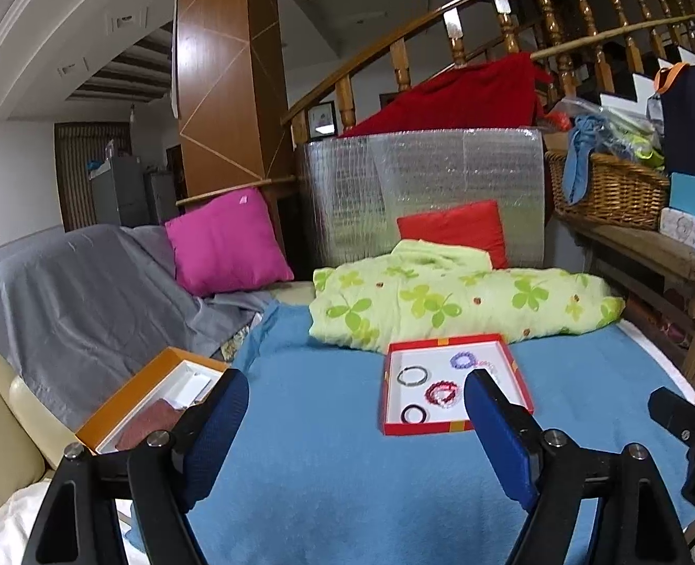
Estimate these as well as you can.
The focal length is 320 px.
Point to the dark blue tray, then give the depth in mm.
I can't spot any dark blue tray.
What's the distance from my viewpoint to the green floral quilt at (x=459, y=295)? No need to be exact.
Maybe 740 mm.
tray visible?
Yes
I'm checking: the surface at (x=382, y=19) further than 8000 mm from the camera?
No
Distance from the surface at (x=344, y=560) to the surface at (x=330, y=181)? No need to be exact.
1244 mm
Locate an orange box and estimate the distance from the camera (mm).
(x=145, y=394), 587 mm
